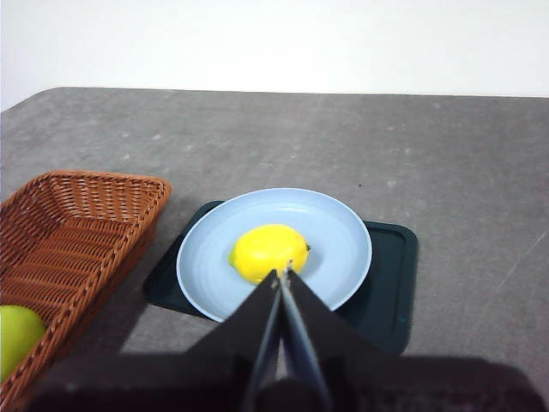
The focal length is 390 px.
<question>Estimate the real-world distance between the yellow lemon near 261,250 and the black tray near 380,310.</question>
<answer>12 cm</answer>
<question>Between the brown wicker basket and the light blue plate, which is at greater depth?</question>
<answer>The brown wicker basket</answer>
